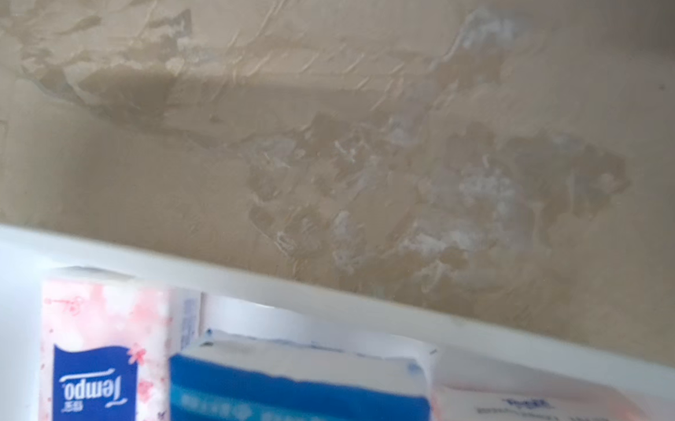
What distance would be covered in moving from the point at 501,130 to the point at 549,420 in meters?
0.09

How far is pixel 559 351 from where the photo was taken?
0.256ft

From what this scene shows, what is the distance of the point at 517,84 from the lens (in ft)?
0.49

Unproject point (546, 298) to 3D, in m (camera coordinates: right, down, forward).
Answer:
(0.071, 0.029, 0.142)

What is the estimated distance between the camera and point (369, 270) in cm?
14.6

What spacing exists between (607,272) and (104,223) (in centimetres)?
19.0

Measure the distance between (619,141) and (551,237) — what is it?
3.5cm

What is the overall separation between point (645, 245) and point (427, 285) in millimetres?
69

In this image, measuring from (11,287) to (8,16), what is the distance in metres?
0.12

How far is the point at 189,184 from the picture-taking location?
0.15 meters

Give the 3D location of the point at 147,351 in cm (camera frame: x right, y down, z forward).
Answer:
(-6.2, 4.3, 11.6)

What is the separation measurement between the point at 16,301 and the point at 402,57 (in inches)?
6.65

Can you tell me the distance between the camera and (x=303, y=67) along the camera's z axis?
15.4 cm

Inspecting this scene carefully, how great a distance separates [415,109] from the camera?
0.15 m

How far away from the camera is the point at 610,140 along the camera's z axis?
0.14 metres

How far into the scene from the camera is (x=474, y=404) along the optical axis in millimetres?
118

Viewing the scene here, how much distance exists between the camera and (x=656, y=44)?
14.7 centimetres

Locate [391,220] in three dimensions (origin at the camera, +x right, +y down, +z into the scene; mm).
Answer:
(19, 4, 147)
